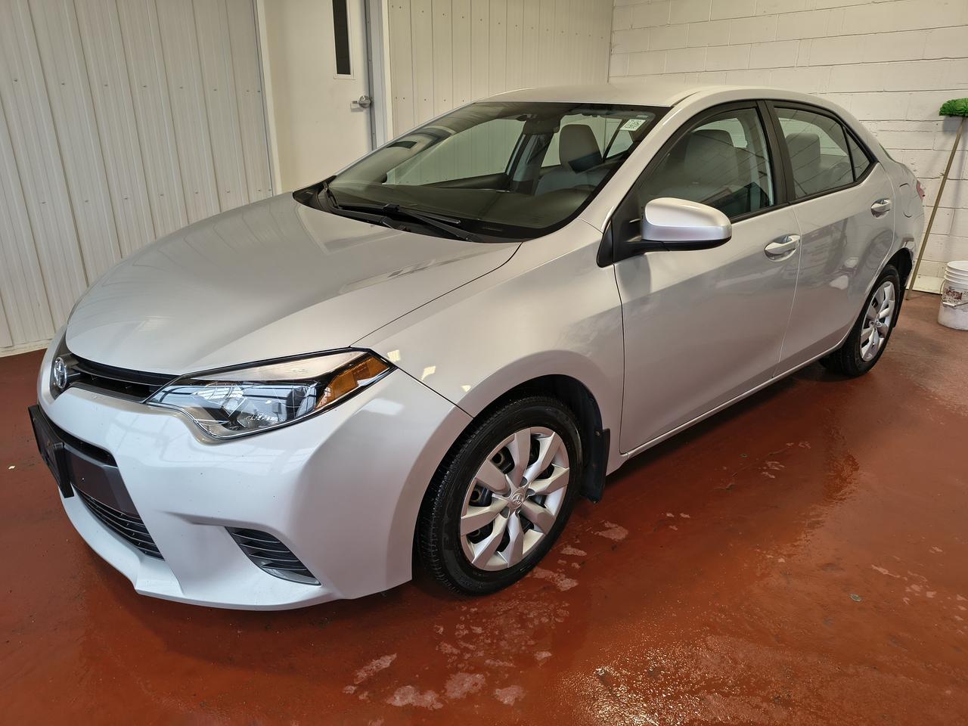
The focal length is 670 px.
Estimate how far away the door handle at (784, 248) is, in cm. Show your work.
Opposite edges: (766, 255), (800, 236)
Physical size ≈ 15.0 cm
Size in the image = sqrt((800 - 766)^2 + (255 - 236)^2) = 39 px
Depth = focal length * physical size / size in the image = 670 * 15.0 / 39 = 257.7 cm
